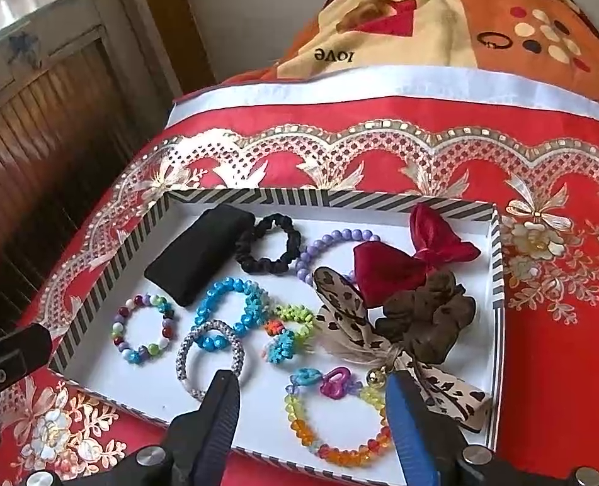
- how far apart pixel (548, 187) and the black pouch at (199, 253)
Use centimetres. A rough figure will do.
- The straight-line distance between pixel (548, 187) and the black pouch at (199, 253) is 34 cm.
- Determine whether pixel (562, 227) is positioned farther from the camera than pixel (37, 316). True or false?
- false
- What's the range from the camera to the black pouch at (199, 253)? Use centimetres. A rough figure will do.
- From where the picture was taken, the black pouch at (199, 253) is about 33 cm away.
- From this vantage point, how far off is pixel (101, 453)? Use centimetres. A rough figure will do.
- Pixel (101, 453) lies at roughly 24 cm from the camera.
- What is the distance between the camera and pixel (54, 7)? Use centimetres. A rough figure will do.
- From where the picture was taken, pixel (54, 7) is about 46 cm away.
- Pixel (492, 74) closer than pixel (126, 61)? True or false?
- true
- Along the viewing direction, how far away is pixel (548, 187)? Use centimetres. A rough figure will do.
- Pixel (548, 187) lies at roughly 33 cm from the camera.
